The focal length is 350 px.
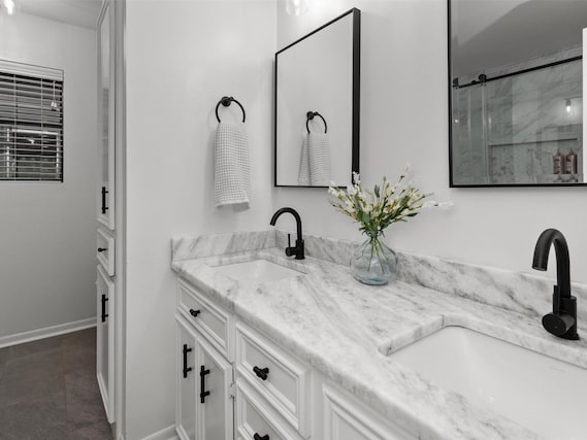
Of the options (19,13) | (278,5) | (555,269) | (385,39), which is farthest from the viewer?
(19,13)

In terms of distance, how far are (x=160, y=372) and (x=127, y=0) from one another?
1.60 m

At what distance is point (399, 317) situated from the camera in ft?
2.98

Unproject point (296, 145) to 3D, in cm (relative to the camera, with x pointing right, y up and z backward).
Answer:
(1, 37, -174)

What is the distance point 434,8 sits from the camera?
1174mm

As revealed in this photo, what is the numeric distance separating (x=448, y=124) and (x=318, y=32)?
0.83 meters

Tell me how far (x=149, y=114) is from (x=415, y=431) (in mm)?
1469

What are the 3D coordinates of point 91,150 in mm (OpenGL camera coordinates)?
(-1733, 592, -2965)

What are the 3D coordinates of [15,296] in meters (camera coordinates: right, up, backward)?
(-2.21, -0.61, -2.74)

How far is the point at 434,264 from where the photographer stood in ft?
3.81

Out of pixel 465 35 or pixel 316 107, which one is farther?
pixel 316 107

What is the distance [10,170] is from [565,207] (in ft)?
11.2

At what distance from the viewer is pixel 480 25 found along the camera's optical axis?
1056 mm

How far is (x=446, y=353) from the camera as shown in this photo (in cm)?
91

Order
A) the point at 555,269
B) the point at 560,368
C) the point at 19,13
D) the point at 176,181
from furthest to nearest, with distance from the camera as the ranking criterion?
the point at 19,13
the point at 176,181
the point at 555,269
the point at 560,368

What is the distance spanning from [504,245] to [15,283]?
3324 mm

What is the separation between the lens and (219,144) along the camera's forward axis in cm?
160

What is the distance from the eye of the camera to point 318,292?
44.3 inches

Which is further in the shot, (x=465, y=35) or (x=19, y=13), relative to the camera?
(x=19, y=13)

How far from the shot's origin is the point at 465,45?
108cm

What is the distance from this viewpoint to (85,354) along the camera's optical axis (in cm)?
257

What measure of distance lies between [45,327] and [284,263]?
2467 millimetres

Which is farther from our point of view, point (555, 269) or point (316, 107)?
point (316, 107)
